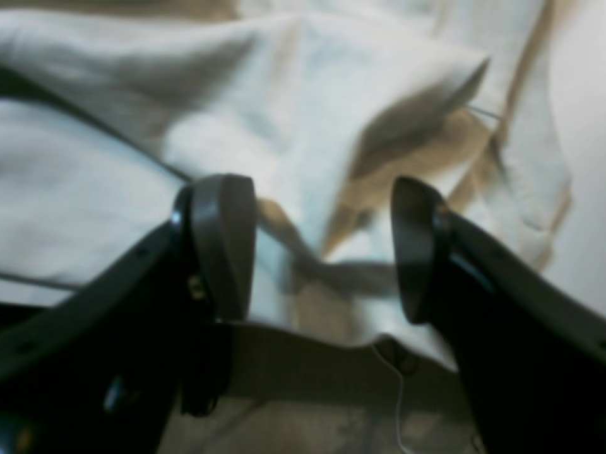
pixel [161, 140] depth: 13.3 centimetres
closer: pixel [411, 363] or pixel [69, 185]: pixel [69, 185]
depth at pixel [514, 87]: 14.7 centimetres
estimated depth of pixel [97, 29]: 13.6 centimetres
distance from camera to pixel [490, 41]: 14.5 centimetres
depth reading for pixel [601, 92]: 15.1 centimetres
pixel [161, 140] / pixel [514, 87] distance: 14.9 centimetres
